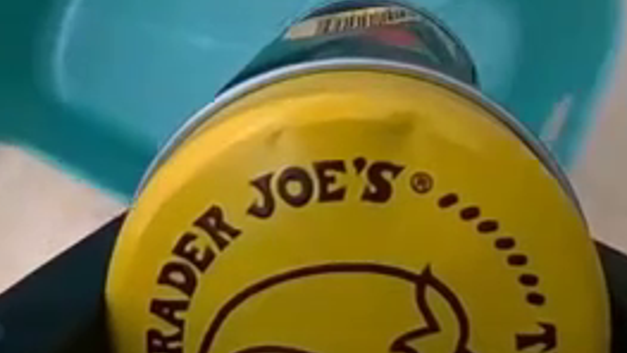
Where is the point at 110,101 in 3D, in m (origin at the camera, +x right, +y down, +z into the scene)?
(-0.083, -0.031, 0.307)

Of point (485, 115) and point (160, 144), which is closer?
point (485, 115)

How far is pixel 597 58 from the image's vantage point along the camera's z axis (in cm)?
22.5

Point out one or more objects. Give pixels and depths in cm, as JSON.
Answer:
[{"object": "yellow-topped jar", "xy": [354, 308], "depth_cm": 7.0}]

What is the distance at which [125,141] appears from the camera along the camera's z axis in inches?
11.91

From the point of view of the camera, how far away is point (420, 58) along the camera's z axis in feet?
0.28

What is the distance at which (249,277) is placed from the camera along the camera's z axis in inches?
2.74

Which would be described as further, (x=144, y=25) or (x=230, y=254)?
(x=144, y=25)

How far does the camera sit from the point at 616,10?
21.7 cm

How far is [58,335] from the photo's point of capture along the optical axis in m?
0.07

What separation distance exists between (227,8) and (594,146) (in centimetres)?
14.9

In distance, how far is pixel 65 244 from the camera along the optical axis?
31.7 cm

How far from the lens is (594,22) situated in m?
0.23

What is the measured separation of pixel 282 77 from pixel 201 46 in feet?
0.79

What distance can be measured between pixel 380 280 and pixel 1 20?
0.799 ft

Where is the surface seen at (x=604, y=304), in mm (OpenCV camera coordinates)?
(26, 11, 71)
